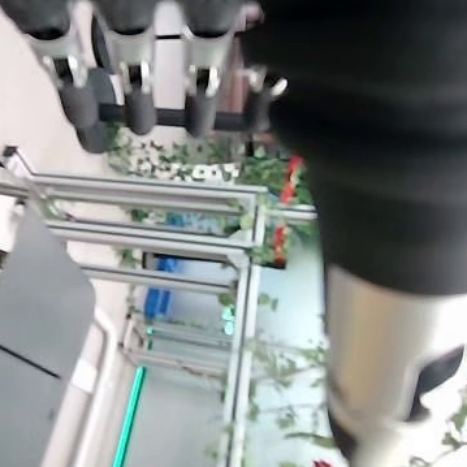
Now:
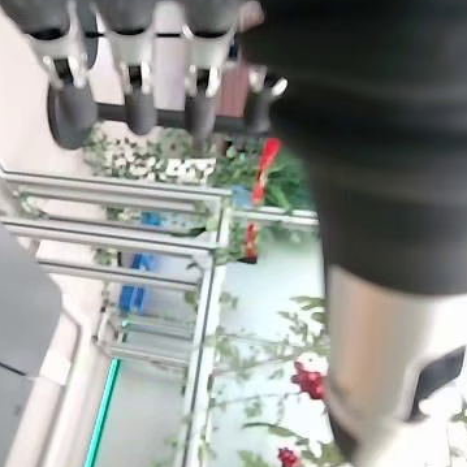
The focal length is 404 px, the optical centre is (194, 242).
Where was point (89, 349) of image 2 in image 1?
[115, 356]
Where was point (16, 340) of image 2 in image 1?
[50, 340]
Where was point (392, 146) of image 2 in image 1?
on the gripper
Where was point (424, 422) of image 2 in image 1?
on the gripper
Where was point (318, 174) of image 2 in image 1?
on the gripper
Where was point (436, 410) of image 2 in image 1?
on the gripper
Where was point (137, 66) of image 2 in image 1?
on the gripper
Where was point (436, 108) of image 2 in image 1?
on the gripper
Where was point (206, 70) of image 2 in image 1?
on the gripper
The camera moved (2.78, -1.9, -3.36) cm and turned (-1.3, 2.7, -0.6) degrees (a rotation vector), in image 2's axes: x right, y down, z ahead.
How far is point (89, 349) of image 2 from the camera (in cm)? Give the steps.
In image 1: (115, 356)
Lens distortion: small
With the camera's turn undone = (115, 356) rotated by (1.3, -2.7, 0.6) degrees = (94, 346)
Parallax in x = 94 - 89 = 5 px, too small to triangulate
Depth ≈ 150.2 cm
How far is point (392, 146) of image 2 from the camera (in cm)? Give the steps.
In image 1: it moves with the camera, so can't triangulate
Depth ≈ 5.5 cm
